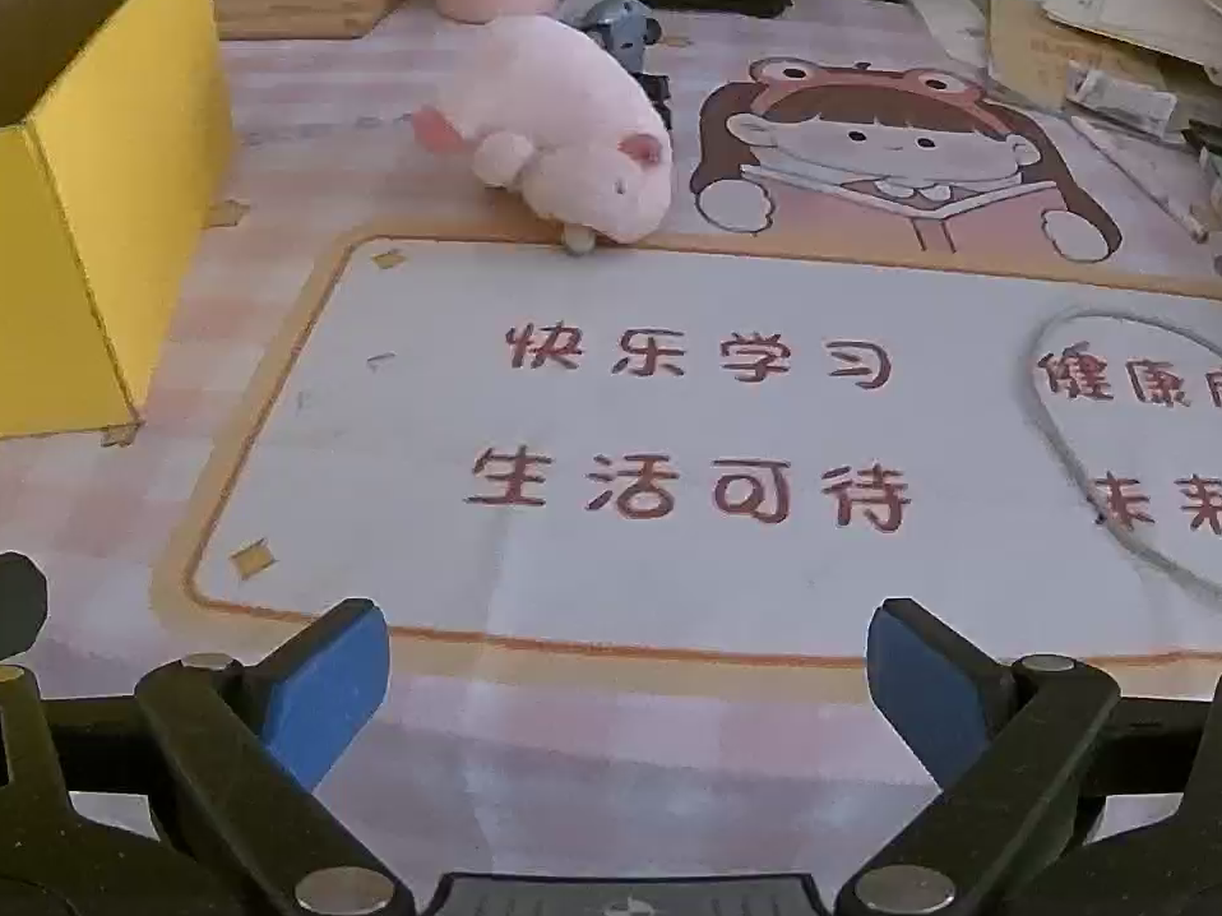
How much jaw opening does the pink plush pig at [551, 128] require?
about 6.7 centimeters

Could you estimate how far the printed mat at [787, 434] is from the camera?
about 30.6 centimeters

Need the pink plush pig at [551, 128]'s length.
about 10.2 centimeters

